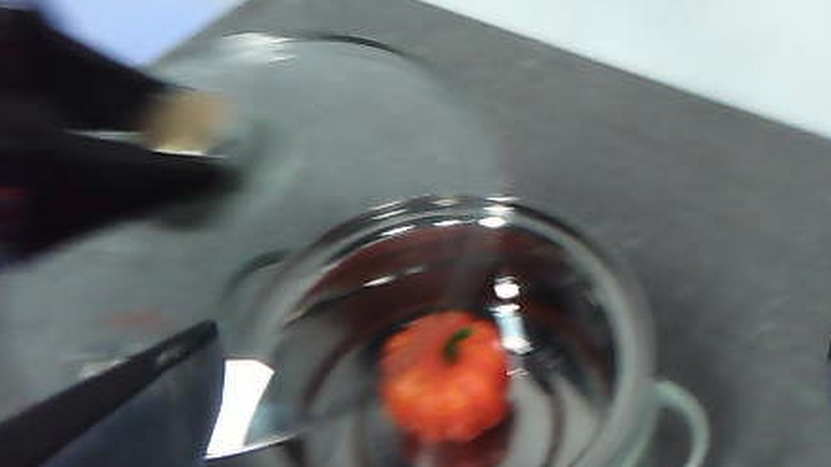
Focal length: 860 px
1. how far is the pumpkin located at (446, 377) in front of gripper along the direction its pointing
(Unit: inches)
12.2 in
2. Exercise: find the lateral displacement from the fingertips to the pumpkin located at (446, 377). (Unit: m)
0.047 m left
